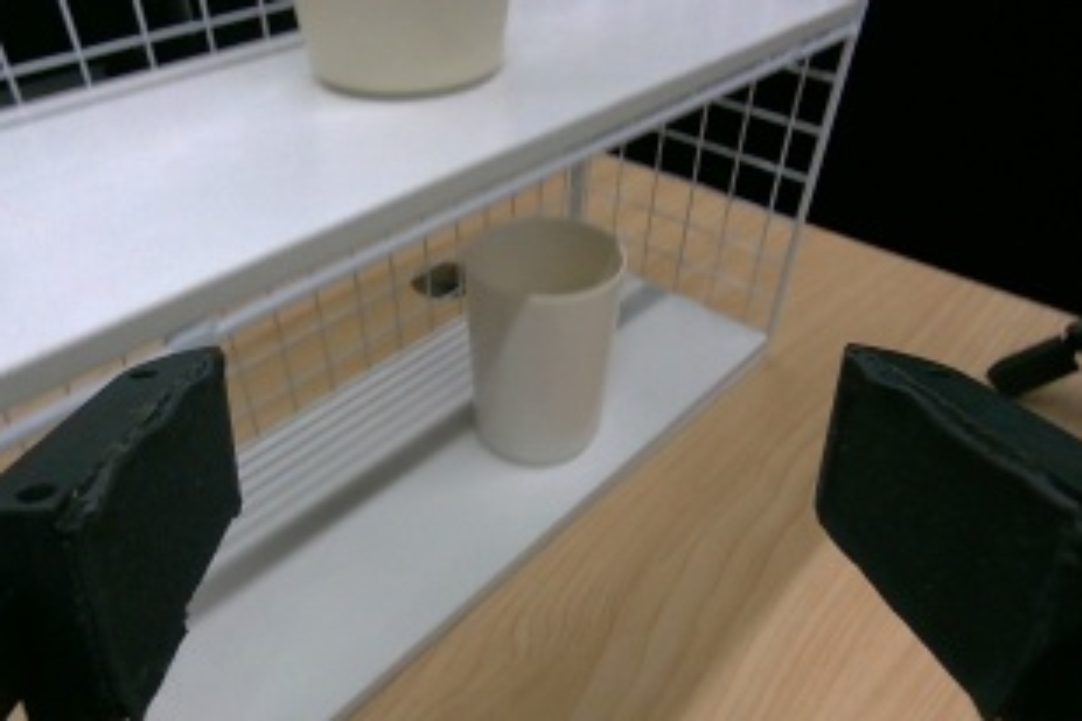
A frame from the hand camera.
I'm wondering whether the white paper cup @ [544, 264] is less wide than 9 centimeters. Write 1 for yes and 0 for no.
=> 1
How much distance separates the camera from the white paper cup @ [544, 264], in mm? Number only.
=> 373
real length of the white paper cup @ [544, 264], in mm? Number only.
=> 119
